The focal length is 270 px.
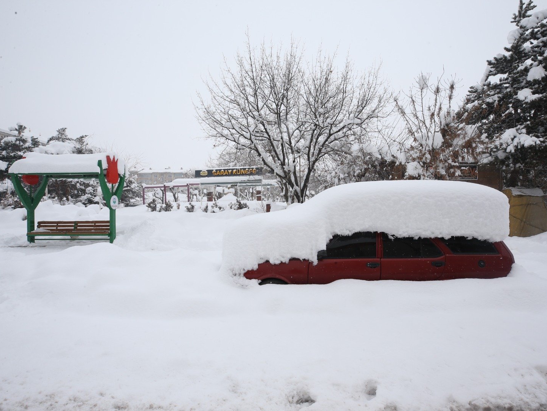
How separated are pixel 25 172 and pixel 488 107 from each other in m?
19.1

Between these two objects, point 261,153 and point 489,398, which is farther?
point 261,153

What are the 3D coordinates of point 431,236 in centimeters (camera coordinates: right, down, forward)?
(226, 44, 377)

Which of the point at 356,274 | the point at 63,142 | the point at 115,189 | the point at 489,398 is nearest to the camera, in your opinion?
the point at 489,398

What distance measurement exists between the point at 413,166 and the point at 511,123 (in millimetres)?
7533

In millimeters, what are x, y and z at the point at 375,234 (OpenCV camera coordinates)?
(1488, 414, 3884)

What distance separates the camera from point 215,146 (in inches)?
547

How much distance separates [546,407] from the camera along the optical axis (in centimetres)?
219

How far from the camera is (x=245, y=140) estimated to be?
46.1 feet

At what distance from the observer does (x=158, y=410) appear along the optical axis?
2215mm

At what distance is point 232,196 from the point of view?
57.1 ft

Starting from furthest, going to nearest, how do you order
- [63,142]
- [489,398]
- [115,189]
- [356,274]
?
[63,142] > [115,189] > [356,274] > [489,398]

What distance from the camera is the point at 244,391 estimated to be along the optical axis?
2396 millimetres

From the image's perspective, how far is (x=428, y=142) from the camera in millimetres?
10506

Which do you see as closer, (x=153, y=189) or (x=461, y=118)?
(x=461, y=118)

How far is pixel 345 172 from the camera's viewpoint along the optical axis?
14.5 m

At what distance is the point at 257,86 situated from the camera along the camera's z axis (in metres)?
12.8

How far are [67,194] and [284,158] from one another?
2160 centimetres

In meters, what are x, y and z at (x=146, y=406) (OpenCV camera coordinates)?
(-1.04, 1.64, 2.26)

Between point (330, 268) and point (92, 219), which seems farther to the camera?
point (92, 219)

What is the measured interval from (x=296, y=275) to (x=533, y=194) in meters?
11.0

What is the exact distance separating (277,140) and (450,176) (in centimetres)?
753

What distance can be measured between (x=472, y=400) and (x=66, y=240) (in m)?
12.5
